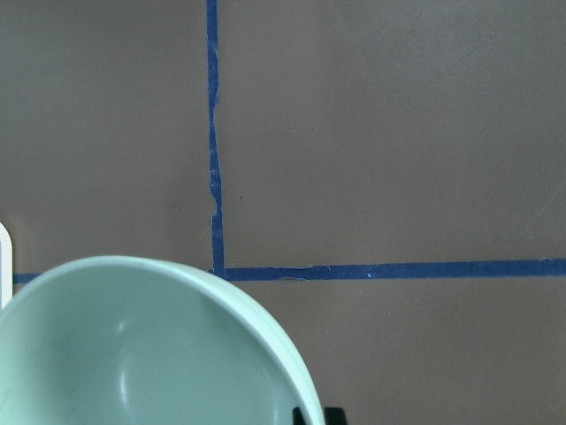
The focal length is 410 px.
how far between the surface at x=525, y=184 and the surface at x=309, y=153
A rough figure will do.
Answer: Best guess: 138 mm.
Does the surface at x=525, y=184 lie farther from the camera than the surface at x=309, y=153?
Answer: no
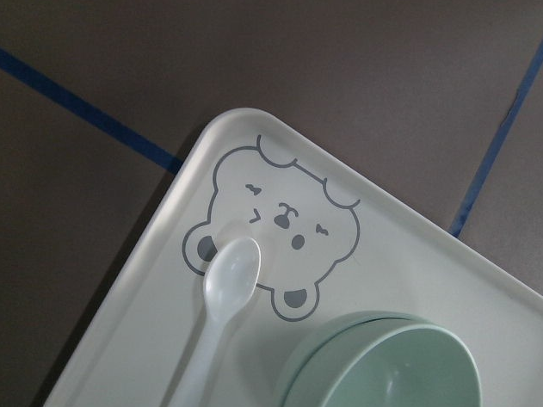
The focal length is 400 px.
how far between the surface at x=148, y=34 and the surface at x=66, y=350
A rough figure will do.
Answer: Best guess: 198 mm.
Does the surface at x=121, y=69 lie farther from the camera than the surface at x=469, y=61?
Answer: no
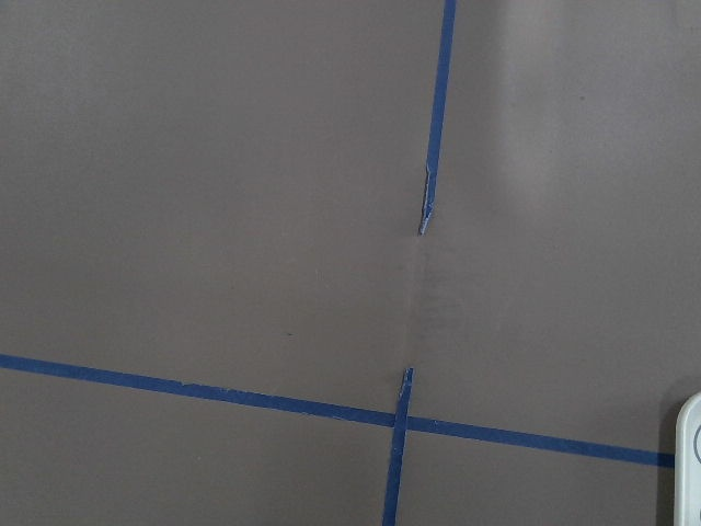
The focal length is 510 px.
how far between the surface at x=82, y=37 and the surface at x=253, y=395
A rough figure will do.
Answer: Best guess: 347 mm.
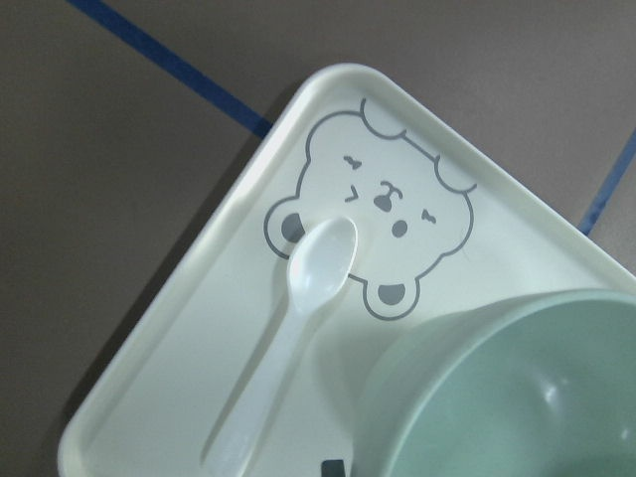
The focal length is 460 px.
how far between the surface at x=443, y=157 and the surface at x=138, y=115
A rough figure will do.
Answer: Best guess: 166 mm.
